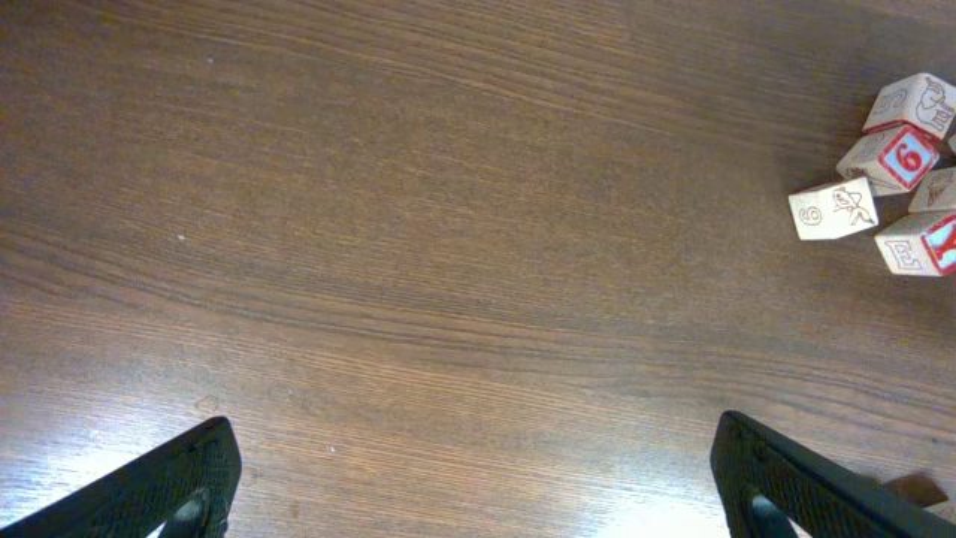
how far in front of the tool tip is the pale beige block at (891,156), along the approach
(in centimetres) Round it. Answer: That'd be 22 centimetres.
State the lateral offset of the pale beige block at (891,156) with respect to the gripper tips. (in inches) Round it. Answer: For the pale beige block at (891,156): 10 inches right.
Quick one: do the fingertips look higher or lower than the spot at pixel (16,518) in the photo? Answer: In the photo, the fingertips appear higher than the spot at pixel (16,518).
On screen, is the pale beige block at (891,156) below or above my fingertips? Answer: The pale beige block at (891,156) appears above the fingertips in the image.
